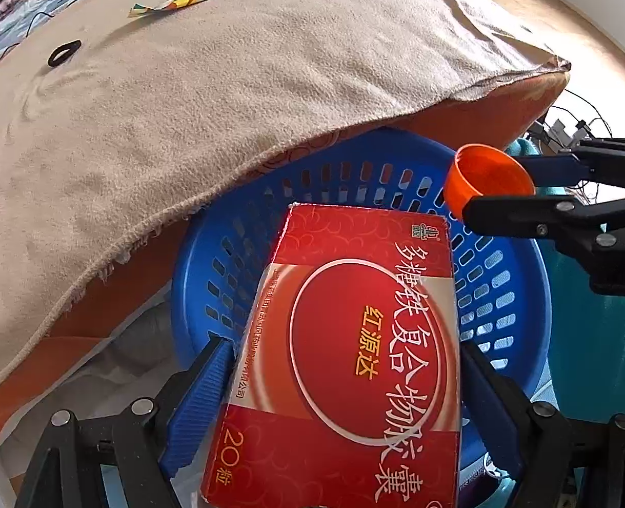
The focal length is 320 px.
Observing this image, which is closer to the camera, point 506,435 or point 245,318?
point 506,435

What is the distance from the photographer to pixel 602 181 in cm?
11.1

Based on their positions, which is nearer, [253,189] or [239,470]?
[239,470]

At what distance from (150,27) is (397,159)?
10.03 inches

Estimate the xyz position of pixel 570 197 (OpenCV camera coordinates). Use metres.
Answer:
(0.097, -0.022, 0.089)

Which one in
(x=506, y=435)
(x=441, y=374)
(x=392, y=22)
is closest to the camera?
(x=506, y=435)

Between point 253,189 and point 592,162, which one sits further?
point 253,189

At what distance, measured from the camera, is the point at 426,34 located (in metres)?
0.205

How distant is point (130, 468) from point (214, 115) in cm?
16.2

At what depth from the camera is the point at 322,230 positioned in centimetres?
13.5

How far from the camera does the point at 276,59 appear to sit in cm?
17.7

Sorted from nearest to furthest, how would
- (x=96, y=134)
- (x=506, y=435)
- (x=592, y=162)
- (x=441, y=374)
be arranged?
(x=506, y=435), (x=441, y=374), (x=592, y=162), (x=96, y=134)

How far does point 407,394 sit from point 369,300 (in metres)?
0.037

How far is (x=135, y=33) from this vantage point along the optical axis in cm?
20.0

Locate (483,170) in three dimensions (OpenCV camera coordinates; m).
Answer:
(0.091, -0.046, 0.148)

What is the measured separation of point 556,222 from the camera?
8.9 cm

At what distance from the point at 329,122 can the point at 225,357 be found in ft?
0.391

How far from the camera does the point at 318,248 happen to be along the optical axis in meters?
0.129

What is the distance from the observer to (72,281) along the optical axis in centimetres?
12.0

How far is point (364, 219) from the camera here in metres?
0.137

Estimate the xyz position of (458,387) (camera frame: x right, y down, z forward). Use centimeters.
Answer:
(4.5, 4.2, 8.5)

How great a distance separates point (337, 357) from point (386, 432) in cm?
2.9

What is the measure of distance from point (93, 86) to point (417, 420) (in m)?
0.279
